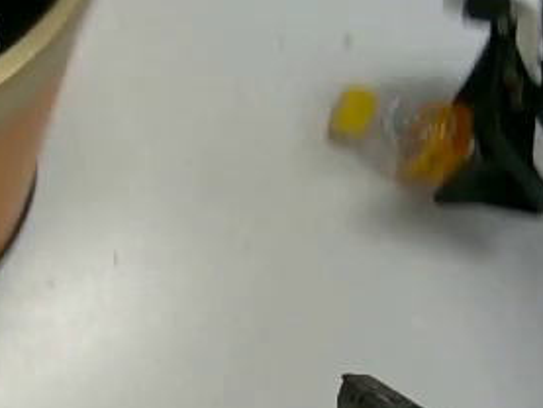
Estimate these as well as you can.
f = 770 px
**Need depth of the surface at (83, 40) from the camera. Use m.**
approximately 0.522 m

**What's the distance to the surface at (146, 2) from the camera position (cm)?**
approximately 55.2 cm

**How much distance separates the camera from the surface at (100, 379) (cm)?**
approximately 45.4 cm

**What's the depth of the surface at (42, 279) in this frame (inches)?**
approximately 18.1 in

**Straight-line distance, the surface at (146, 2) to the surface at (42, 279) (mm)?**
approximately 214 mm

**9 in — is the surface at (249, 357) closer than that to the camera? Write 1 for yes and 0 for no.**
0

